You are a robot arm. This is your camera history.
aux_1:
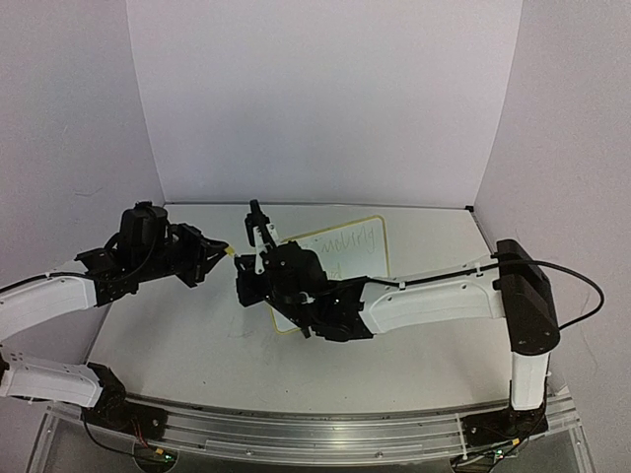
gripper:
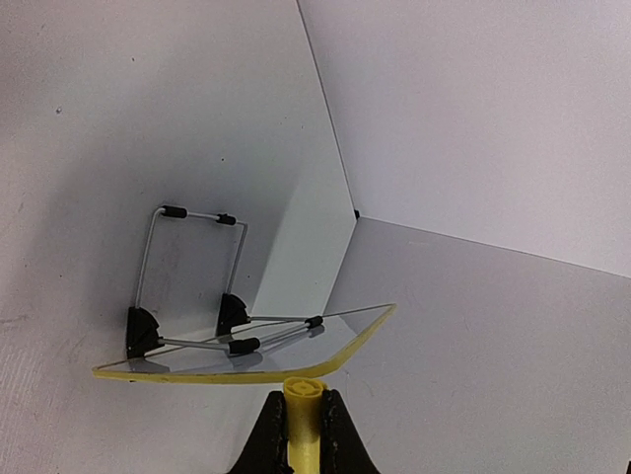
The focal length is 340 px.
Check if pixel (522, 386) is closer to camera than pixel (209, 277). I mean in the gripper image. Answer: No
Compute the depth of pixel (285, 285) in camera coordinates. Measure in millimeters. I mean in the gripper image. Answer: Approximately 602 mm
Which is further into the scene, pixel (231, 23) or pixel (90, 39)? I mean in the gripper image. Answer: Pixel (231, 23)
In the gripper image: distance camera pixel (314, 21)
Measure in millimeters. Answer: Approximately 490 mm
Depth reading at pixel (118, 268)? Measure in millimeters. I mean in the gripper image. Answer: Approximately 265 mm
